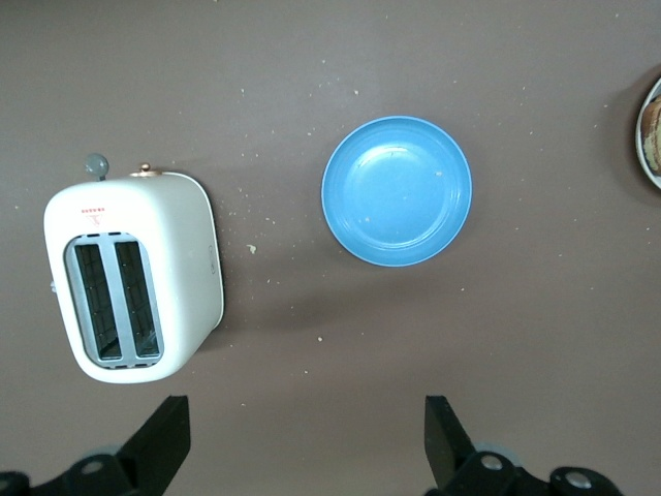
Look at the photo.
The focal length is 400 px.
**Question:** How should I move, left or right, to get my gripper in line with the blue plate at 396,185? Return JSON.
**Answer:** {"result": "right"}

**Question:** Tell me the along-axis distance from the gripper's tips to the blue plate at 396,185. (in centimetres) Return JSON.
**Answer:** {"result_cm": 39.3}

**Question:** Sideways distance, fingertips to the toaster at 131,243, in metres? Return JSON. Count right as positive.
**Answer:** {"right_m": -0.204}

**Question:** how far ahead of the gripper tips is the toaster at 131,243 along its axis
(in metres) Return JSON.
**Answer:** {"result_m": 0.262}

